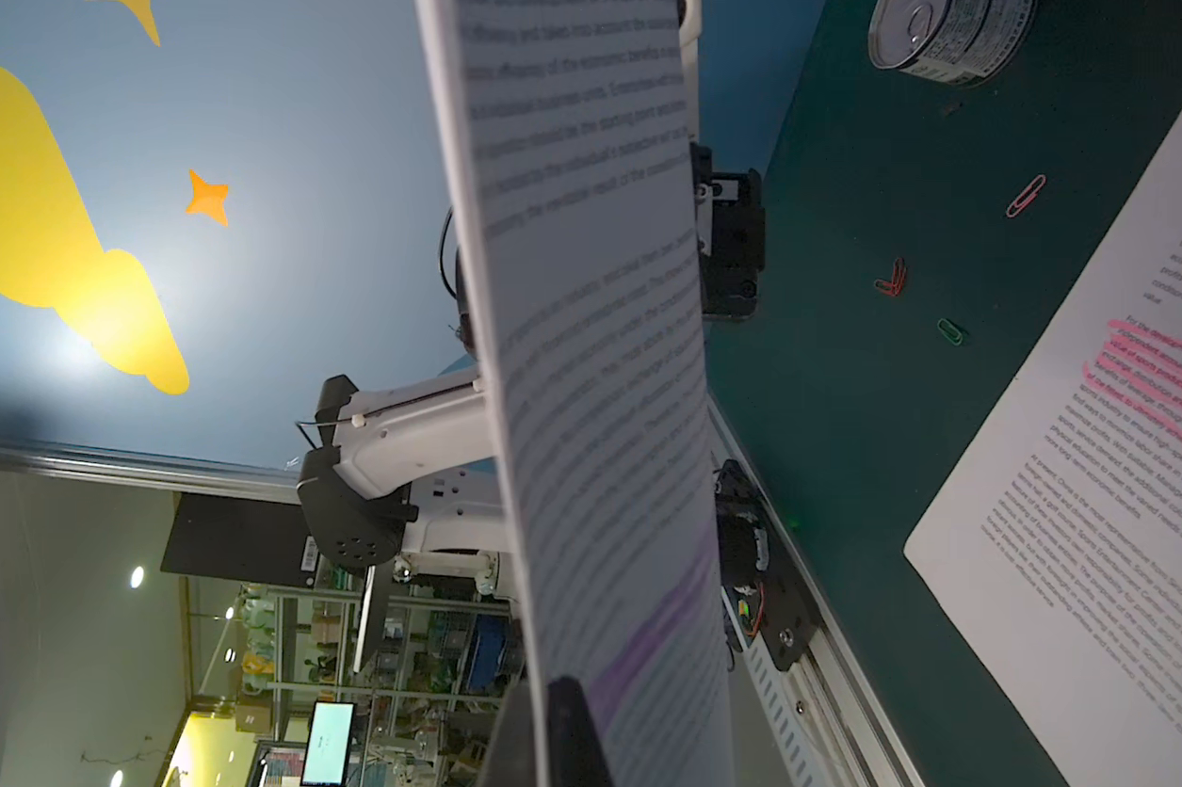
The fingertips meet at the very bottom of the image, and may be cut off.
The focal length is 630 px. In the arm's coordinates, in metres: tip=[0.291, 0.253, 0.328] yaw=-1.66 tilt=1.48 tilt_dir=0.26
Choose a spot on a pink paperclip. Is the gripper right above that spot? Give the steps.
Pink paperclip: pixel (1025, 197)
Spot straight below the gripper: (640, 735)
Error right in the image ≈ -0.036 m, ignoring height (the point only appears right of the landing spot because of the viewpoint)
Error up in the image ≈ 0.310 m
Image right, in the arm's axes = (cos(yaw), sin(yaw)) = (cos(-1.66), sin(-1.66)) = (-0.089, -0.996)
Image up, in the arm's axes = (-sin(yaw), cos(yaw)) = (0.996, -0.089)
Move = error right × image right + error up × image up = -0.036 × (-0.089, -0.996) + 0.310 × (0.996, -0.089) = (0.312, 0.008) m
New position = tip + move = (0.291, 0.253) + (0.312, 0.008) = (0.603, 0.261) m
Distance to move = √(0.312² + 0.008²) = 0.312 m
Lined up (within 0.02 m)? 0.312 ≥ 0.02, so no
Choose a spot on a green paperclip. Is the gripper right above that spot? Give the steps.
Green paperclip: pixel (951, 331)
Spot straight below the gripper: (640, 735)
Error right in the image ≈ -0.120 m, ignoring height (the point only appears right of the landing spot because of the viewpoint)
Error up in the image ≈ 0.284 m
Image right, in the arm's axes = (cos(yaw), sin(yaw)) = (cos(-1.66), sin(-1.66)) = (-0.089, -0.996)
Image up, in the arm's axes = (-sin(yaw), cos(yaw)) = (0.996, -0.089)
Move = error right × image right + error up × image up = -0.120 × (-0.089, -0.996) + 0.284 × (0.996, -0.089) = (0.294, 0.094) m
New position = tip + move = (0.291, 0.253) + (0.294, 0.094) = (0.585, 0.347) m
Distance to move = √(0.294² + 0.094²) = 0.309 m
Lined up (within 0.02 m)? 0.309 ≥ 0.02, so no
